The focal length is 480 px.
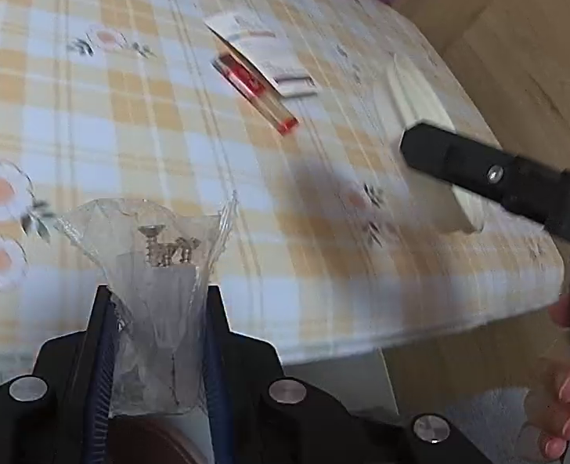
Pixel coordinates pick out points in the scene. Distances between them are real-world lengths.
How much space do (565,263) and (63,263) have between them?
2.713 ft

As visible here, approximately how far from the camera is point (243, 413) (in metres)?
0.08

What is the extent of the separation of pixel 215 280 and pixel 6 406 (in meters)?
0.20

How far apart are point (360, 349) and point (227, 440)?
0.27 metres

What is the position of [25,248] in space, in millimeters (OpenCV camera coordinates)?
(-118, 10, 199)

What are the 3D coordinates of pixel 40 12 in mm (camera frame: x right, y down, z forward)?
(-170, -157, 286)

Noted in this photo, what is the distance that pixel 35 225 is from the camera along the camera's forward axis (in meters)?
0.21

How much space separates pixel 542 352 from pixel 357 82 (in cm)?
61.1

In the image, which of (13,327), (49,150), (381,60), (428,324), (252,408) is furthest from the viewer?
(381,60)

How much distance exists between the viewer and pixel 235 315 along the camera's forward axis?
10.32 inches

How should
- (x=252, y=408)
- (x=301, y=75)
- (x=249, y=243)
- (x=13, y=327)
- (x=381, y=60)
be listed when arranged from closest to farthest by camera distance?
(x=252, y=408) → (x=13, y=327) → (x=249, y=243) → (x=301, y=75) → (x=381, y=60)

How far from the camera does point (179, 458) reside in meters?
0.44

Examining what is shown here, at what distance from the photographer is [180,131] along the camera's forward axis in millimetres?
306

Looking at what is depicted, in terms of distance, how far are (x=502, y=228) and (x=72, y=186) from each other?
506mm

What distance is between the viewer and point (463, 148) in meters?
0.17

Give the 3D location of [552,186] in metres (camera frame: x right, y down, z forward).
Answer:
(0.091, -0.012, 0.142)

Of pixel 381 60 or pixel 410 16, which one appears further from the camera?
pixel 410 16

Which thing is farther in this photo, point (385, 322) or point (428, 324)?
point (428, 324)

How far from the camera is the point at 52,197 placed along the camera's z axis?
22.2cm

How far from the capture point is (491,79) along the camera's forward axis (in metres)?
0.90

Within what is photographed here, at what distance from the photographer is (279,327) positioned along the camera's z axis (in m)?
0.28

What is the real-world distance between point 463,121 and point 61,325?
653mm

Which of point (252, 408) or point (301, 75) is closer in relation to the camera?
point (252, 408)
